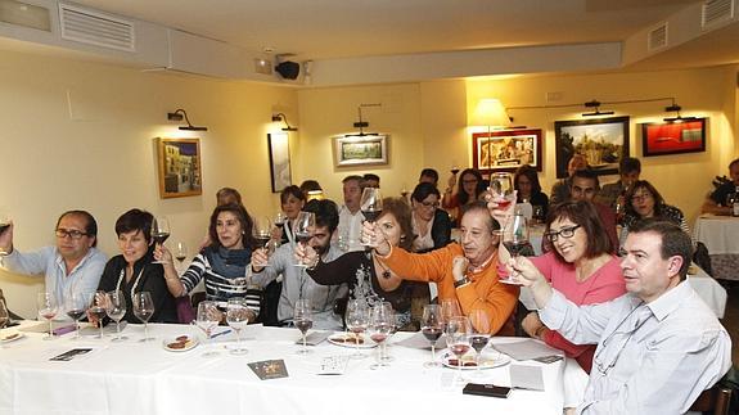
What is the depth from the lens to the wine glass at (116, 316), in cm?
307.8
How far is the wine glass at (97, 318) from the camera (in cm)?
312.9
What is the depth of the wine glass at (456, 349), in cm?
241.4
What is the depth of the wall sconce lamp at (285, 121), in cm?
869.1
